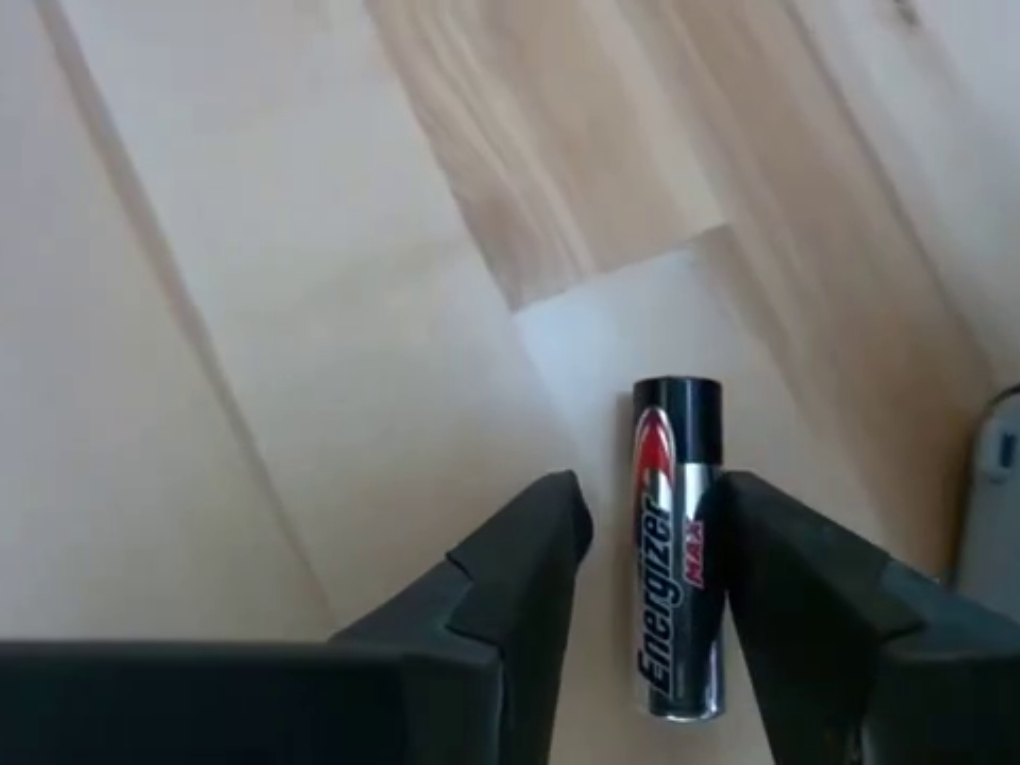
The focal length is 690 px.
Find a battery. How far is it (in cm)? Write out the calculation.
Pixel: (676, 402)
Edges: (676, 377), (679, 721)
Span in the image = √((679 - 676)² + (721 - 377)²) = 344 px
True span ≈ 4.5 cm
Depth = focal length · true span / span in the image = 690 · 4.5 / 344 = 9.0 cm
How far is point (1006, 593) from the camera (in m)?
0.104
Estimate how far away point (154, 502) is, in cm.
9.8
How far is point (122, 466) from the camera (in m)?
0.098
